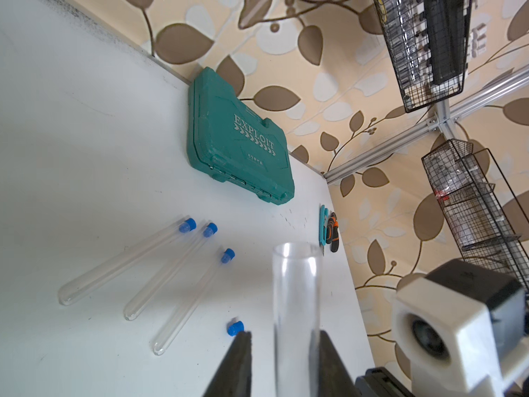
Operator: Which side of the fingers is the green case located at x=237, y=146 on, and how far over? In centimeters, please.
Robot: left by 7.8
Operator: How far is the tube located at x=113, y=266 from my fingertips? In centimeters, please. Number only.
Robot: 24.0
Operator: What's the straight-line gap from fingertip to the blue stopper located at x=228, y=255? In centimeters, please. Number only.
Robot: 28.7
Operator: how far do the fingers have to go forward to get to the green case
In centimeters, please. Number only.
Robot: 35.5
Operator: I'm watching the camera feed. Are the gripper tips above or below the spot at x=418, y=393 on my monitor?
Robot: above
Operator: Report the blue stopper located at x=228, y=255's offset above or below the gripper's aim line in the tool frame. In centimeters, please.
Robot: down by 13.7
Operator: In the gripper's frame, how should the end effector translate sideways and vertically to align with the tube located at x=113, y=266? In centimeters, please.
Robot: left by 18.1 and down by 7.6
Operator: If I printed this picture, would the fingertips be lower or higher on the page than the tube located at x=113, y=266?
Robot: lower
